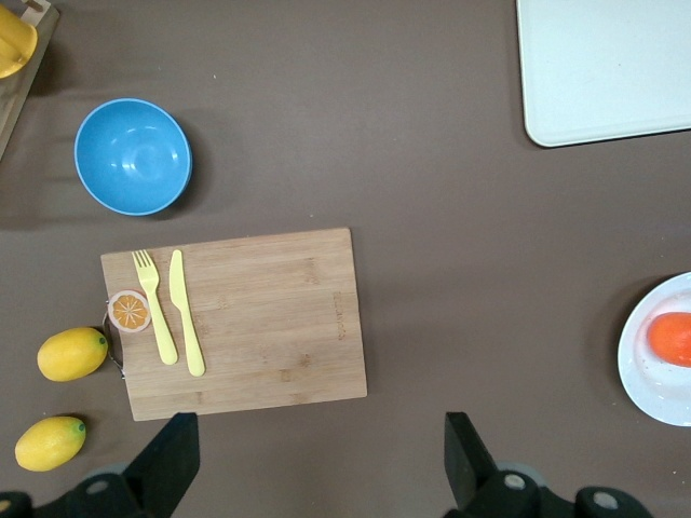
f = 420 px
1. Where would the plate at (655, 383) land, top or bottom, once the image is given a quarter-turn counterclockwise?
top
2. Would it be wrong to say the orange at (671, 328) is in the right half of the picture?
no
